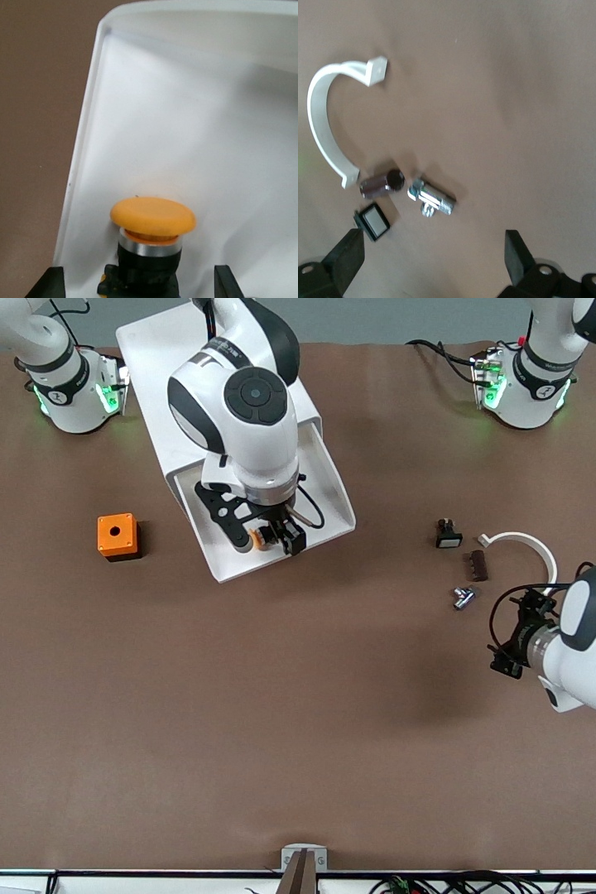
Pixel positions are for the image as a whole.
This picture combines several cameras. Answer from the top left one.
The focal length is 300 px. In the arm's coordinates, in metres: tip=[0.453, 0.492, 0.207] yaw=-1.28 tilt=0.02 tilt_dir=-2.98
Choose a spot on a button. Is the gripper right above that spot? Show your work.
Button: pixel (150, 251)
Spot straight below the gripper: (139, 274)
Offset right in the picture ~ 0.007 m
Offset up in the picture ~ 0.024 m
Picture right, in the arm's axes = (cos(yaw), sin(yaw)) = (cos(-1.28), sin(-1.28)) = (0.287, -0.958)
Picture up, in the arm's axes = (-sin(yaw), cos(yaw)) = (0.958, 0.287)
Move = offset right * picture right + offset up * picture up = 0.007 * (0.287, -0.958) + 0.024 * (0.958, 0.287) = (0.025, 0.000) m
New position = tip + move = (0.453, 0.492) + (0.025, 0.000) = (0.478, 0.492) m
Length of the move = sqrt(0.025**2 + 0.000**2) = 0.025 m
Lined up (within 0.02 m)? 0.025 >= 0.02, so no
